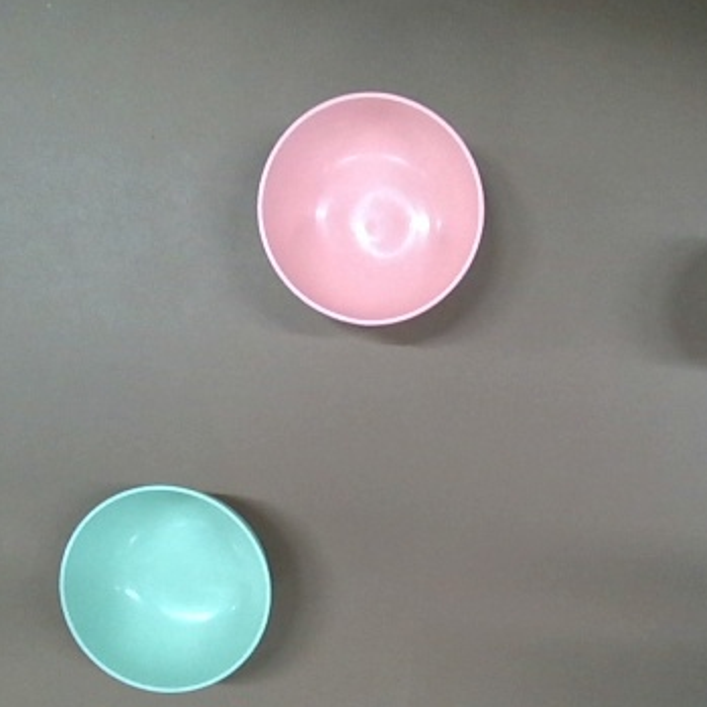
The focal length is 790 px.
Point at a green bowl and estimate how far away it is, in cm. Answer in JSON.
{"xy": [163, 586], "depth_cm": 54.7}
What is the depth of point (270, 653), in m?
0.555
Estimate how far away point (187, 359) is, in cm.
53.1
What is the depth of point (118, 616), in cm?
53.4
